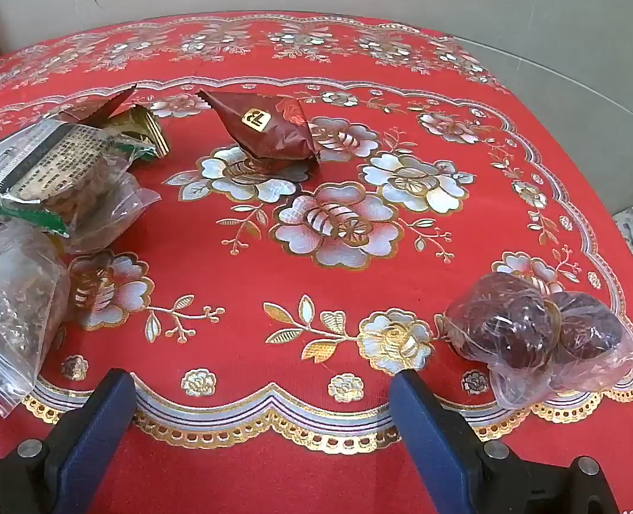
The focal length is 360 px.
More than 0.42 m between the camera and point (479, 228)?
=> no
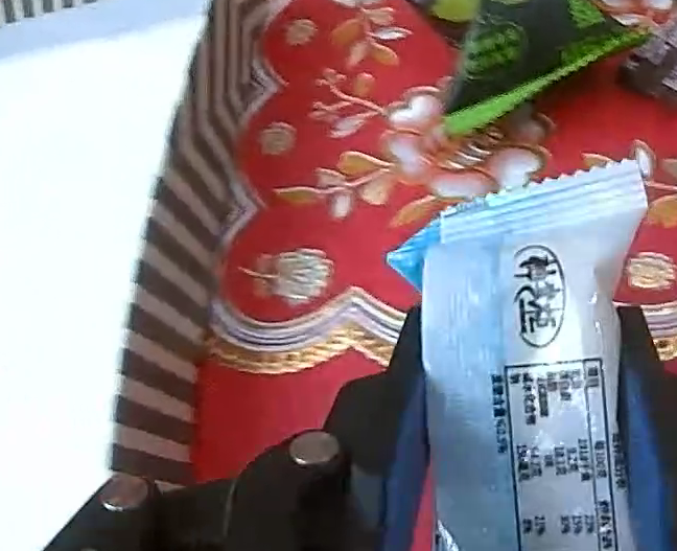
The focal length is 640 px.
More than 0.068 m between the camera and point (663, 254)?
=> yes
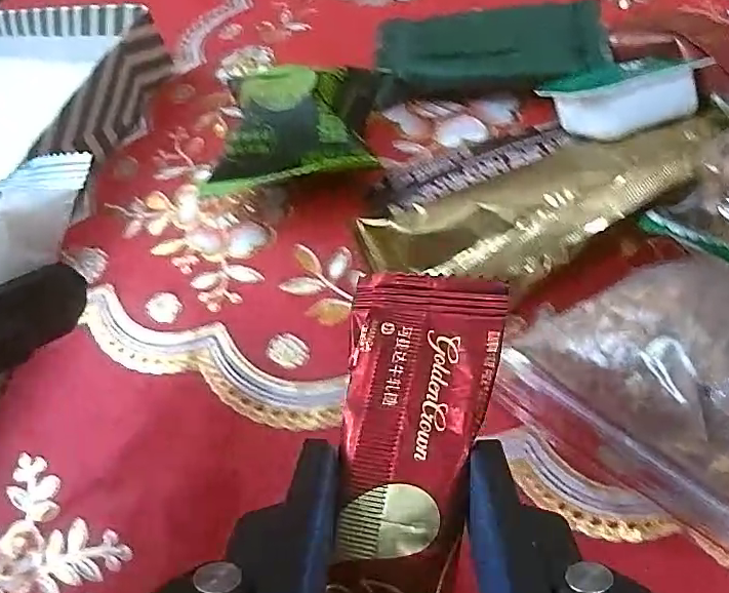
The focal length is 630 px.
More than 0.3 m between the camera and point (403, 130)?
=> no
